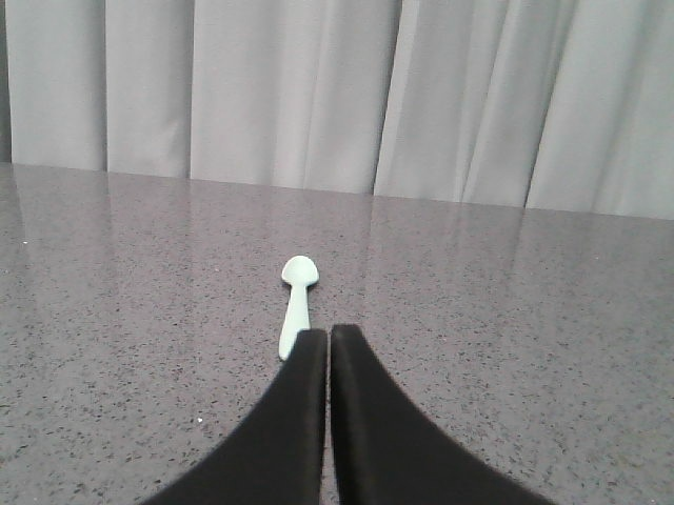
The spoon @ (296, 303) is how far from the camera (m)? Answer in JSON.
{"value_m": 0.407}
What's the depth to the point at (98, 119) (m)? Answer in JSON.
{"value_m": 0.748}
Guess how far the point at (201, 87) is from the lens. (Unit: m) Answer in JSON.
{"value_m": 0.727}
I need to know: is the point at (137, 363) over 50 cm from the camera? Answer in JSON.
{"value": false}
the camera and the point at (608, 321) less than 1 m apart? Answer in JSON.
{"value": true}
